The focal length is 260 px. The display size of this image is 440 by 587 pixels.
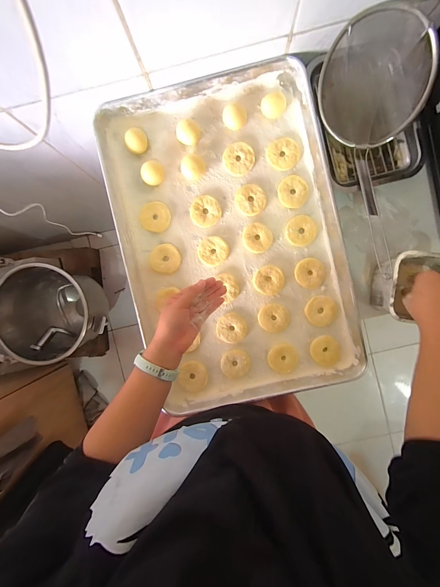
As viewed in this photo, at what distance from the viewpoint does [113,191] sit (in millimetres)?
493

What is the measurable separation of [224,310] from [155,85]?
43.1 centimetres

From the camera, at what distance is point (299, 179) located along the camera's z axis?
0.504 metres

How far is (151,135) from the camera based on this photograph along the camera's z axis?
1.694ft

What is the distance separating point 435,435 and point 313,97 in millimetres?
566

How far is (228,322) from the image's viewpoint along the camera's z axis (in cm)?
51.7

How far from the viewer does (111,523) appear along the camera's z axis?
0.186 m

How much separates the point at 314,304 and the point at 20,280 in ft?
3.271

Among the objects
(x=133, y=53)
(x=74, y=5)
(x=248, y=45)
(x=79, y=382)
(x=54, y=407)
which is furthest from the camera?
(x=79, y=382)

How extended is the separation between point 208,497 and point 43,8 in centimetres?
55.9

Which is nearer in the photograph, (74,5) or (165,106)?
(74,5)

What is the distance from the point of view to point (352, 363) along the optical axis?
0.505 m

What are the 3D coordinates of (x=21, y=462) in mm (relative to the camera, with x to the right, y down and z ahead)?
(-596, 509, 776)

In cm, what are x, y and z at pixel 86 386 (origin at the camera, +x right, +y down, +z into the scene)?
(-64.0, 44.6, 123.4)

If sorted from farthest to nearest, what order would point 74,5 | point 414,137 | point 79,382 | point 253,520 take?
1. point 79,382
2. point 414,137
3. point 74,5
4. point 253,520

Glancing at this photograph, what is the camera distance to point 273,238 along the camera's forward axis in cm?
51.6

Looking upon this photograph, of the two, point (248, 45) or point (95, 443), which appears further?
point (248, 45)

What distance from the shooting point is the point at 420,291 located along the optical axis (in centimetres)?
38.8

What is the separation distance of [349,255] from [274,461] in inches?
17.69

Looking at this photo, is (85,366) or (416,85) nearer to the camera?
(416,85)

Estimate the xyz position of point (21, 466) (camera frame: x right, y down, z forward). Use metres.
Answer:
(-0.597, 0.520, 0.775)

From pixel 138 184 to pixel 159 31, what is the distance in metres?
0.229

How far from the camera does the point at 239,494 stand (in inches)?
7.52
